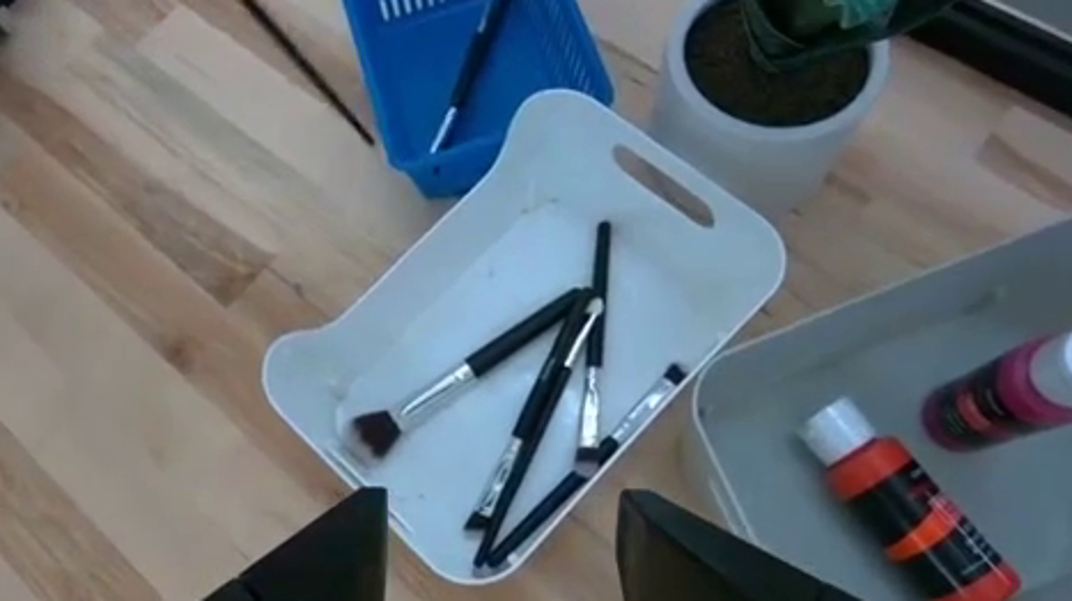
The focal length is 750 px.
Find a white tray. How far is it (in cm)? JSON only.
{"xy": [503, 253], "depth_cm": 40.0}
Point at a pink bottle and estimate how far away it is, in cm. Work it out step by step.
Location: (1047, 386)
Opposite edges: (1024, 344), (1053, 426)
Span in the image = sqrt((1053 - 1024)^2 + (426 - 344)^2) = 87 px
Real span ≈ 3.2 cm
Depth = focal length * real span / span in the image = 750 * 3.2 / 87 = 27.6 cm
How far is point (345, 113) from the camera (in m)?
0.45
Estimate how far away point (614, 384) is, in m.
0.37
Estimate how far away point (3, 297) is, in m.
0.44
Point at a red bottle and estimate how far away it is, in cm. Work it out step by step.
Location: (946, 558)
Opposite edges: (878, 538), (936, 486)
Span in the image = sqrt((936 - 878)^2 + (538 - 486)^2) = 78 px
Real span ≈ 3.1 cm
Depth = focal length * real span / span in the image = 750 * 3.1 / 78 = 29.8 cm
